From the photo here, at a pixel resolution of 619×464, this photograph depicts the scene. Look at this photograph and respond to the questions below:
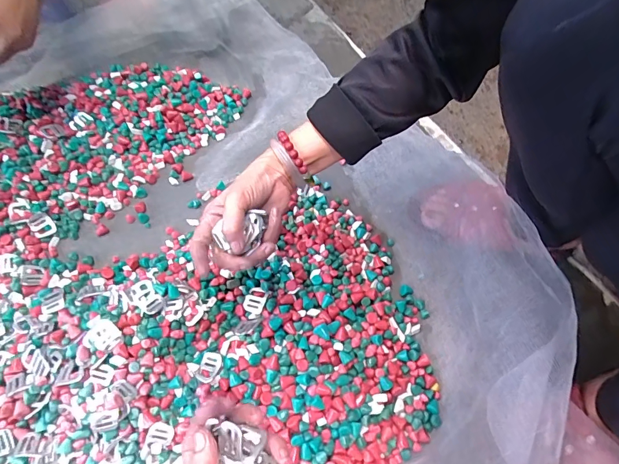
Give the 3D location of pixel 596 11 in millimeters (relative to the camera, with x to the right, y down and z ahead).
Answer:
(138, -106, 188)

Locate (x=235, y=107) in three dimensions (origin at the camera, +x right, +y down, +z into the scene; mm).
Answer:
(-120, -201, 630)

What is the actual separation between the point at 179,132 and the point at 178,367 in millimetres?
348

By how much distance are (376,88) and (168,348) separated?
36.4 centimetres

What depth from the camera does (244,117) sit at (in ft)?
2.06

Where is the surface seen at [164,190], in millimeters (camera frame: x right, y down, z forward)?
(-212, -61, 571)

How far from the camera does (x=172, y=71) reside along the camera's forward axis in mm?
647

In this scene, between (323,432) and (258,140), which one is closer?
(323,432)

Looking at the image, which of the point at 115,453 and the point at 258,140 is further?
the point at 258,140

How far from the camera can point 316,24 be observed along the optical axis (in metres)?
0.74

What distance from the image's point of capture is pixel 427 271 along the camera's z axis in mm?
513

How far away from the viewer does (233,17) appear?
706 millimetres

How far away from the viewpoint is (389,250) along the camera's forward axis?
53.2 cm

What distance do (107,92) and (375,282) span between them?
1.651 feet

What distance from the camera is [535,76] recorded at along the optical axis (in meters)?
0.23

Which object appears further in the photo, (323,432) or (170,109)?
(170,109)

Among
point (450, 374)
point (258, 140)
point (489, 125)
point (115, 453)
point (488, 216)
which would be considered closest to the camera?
point (115, 453)

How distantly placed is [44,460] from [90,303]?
0.17 metres

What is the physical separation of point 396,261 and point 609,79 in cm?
34.6

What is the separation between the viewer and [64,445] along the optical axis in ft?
1.34

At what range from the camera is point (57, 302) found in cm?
47.2

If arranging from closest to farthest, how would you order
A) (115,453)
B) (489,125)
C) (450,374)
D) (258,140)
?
1. (115,453)
2. (450,374)
3. (258,140)
4. (489,125)

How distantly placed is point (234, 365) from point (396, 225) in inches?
11.15
